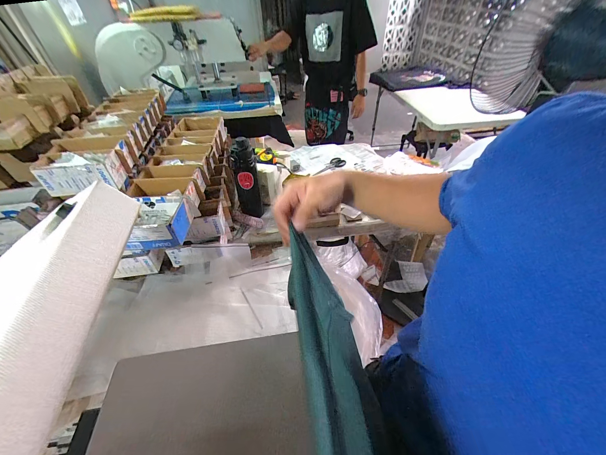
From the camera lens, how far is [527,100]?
2.591 ft

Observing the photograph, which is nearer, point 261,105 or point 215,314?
point 215,314

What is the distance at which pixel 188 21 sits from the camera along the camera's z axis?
1120 mm

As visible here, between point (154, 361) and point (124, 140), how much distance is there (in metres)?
0.580

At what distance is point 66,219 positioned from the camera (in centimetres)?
22.2

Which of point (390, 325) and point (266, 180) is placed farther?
point (390, 325)

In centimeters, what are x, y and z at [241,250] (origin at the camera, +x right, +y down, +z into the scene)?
(-18.4, 6.8, 76.0)

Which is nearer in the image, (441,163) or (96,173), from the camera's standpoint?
(96,173)

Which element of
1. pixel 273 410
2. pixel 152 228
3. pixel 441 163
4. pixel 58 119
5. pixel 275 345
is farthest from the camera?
pixel 441 163

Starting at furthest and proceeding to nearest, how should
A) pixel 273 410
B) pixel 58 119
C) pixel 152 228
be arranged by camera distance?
pixel 58 119, pixel 152 228, pixel 273 410

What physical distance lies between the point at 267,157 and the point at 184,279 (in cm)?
50.5

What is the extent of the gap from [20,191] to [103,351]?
0.488 meters

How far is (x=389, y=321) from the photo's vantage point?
4.428 ft

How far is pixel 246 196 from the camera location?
0.935 m

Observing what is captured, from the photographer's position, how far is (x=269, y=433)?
0.410m

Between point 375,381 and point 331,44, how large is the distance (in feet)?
6.230

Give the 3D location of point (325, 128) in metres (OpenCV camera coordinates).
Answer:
(0.149, -0.668, 1.725)

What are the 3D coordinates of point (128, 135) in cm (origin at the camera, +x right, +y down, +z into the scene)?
(-49.9, -26.3, 72.8)

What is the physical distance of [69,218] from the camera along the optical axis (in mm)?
224

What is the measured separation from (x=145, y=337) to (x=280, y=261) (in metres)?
0.404

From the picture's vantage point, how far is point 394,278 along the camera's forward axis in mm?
1562

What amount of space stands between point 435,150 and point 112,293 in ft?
6.728

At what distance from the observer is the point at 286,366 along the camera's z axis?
470 millimetres
